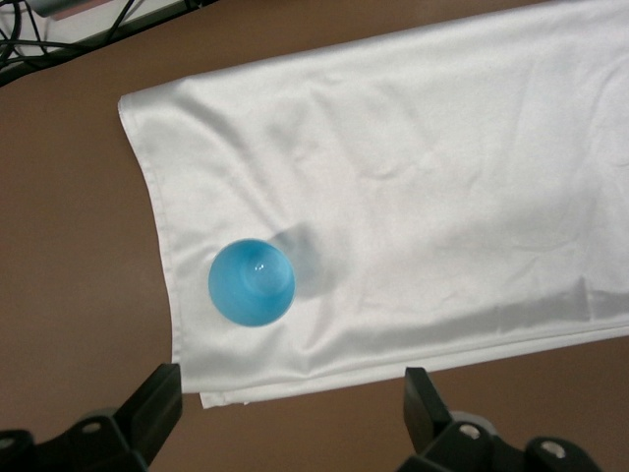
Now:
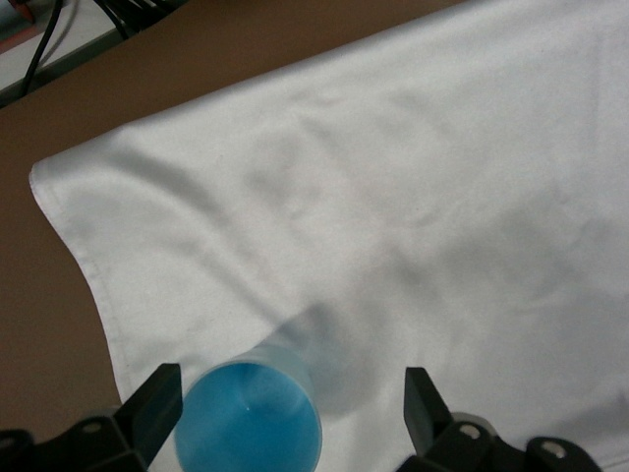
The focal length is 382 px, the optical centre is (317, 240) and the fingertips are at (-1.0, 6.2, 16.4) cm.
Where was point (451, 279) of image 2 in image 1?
[398, 219]
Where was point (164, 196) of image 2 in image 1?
[209, 132]
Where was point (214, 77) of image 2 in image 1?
[253, 50]
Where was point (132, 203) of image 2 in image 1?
[186, 134]
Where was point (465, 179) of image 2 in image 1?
[419, 151]
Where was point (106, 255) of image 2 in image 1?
[163, 168]
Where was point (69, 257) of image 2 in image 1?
[137, 166]
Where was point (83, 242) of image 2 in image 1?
[148, 156]
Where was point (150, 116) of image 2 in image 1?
[205, 73]
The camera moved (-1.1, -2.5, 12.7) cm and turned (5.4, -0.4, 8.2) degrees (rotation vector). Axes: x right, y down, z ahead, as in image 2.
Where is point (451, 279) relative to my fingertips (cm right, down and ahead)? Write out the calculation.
Match in image 1: (398, 219)
Lens distortion: small
Corrected for the turn = (398, 219) rotated by (-5.4, 0.4, -8.2) degrees = (399, 243)
Shift in x = 399 - 451 = -52 px
Pixels from centre = 399 - 317 = 82 px
Depth = (focal length * move right - pixels from centre * move ahead) / shift = (382 * (-1.1) - 82 * 12.7) / (-52) = (-420.2 - 1041.4) / (-52) = -1461.6 / (-52) = 28.1 cm
Right of the camera = (x - centre x) * depth / focal length = (451 - 317) * 28.1 / 382 = 9.9 cm
Down from the camera = (y - centre y) * depth / focal length = (279 - 240) * 28.1 / 382 = 2.9 cm
From the fingertips = (right, down, depth) - fingertips = (9.9, 2.9, 28.1) - (-1.0, 6.2, 16.4) = (10.9, -3.3, 11.7) cm
Between the fingers? no
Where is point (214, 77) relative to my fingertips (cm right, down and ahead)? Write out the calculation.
Match in image 1: (253, 50)
Lens distortion: small
Corrected for the turn = (253, 50) rotated by (-5.4, 0.4, -8.2) degrees = (235, 103)
Shift in y = 103 - 77 = 26 px
Pixels from centre = 103 - 240 = -137 px
Depth = (focal length * move down - pixels from centre * move ahead) / shift = (382 * (-2.5) - (-137) * 12.7) / 26 = (-955 - (-1739.9)) / 26 = 784.9 / 26 = 30.2 cm
Right of the camera = (x - centre x) * depth / focal length = (214 - 317) * 30.2 / 382 = -8.1 cm
Down from the camera = (y - centre y) * depth / focal length = (77 - 240) * 30.2 / 382 = -12.9 cm
From the fingertips = (right, down, depth) - fingertips = (-8.1, -12.9, 30.2) - (-1.0, 6.2, 16.4) = (-7.1, -19.1, 13.8) cm
Between the fingers? no
